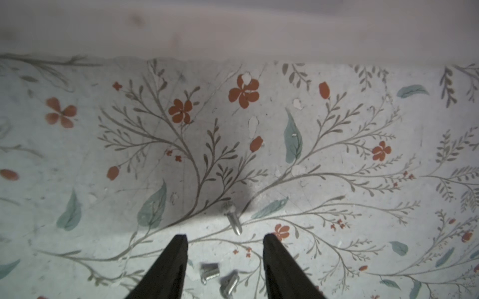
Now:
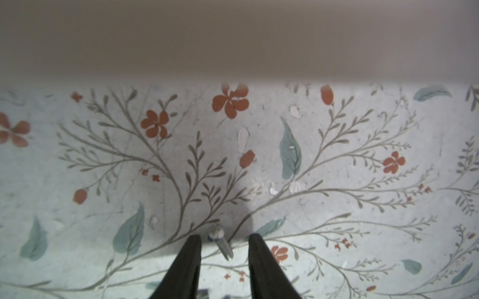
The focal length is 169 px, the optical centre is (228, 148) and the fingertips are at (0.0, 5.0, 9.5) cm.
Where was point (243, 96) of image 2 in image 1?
[254, 89]
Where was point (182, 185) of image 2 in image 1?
[200, 165]
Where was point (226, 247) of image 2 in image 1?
[236, 223]
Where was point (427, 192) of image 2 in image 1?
[411, 179]
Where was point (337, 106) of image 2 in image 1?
[332, 100]
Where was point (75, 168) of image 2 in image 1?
[111, 147]
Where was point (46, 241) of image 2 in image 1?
[80, 213]
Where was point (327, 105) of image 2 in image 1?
[324, 99]
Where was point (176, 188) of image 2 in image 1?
[195, 168]
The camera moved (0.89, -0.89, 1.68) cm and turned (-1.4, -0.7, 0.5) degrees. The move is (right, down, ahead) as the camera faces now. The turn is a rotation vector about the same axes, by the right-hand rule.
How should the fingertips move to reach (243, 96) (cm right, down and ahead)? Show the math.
In image 1: (254, 89)
Lens distortion: small
Without the rotation = (254, 89) rotated by (1.4, 0.7, -0.5) degrees = (256, 84)
Parallax in x = 256 - 243 = 13 px
Pixels from centre = 256 - 228 = 28 px
Depth = (focal length * move right - pixels from centre * move ahead) / parallax = (169 * 0.89 - 28 * 1.68) / 13 = (150.41 - 47.04) / 13 = 103.37 / 13 = 8.0 cm
Right of the camera = (x - centre x) * depth / focal length = (243 - 228) * 8.0 / 169 = 0.7 cm
Down from the camera = (y - centre y) * depth / focal length = (96 - 148) * 8.0 / 169 = -2.5 cm
Offset = (right, down, depth) - fingertips = (0.7, -2.5, 8.0) - (0.0, 5.0, 9.5) = (0.7, -7.5, -1.5) cm
Would closing now pinch that exact spot? no
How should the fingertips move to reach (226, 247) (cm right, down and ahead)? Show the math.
In image 1: (236, 223)
Lens distortion: small
Without the rotation = (236, 223) rotated by (1.4, 0.7, -0.5) degrees = (239, 218)
Parallax in y = 218 - 247 = -29 px
Pixels from centre = 218 - 148 = 70 px
Depth = (focal length * move down - pixels from centre * move ahead) / parallax = (169 * (-0.89) - 70 * 1.68) / (-29) = (-150.41 - 117.6) / (-29) = -268.01 / (-29) = 9.2 cm
Right of the camera ≈ -0.1 cm
Down from the camera ≈ 5.1 cm
Offset = (right, down, depth) - fingertips = (-0.1, 5.1, 9.2) - (0.0, 5.0, 9.5) = (-0.1, 0.1, -0.3) cm
Would closing now pinch that exact spot? yes
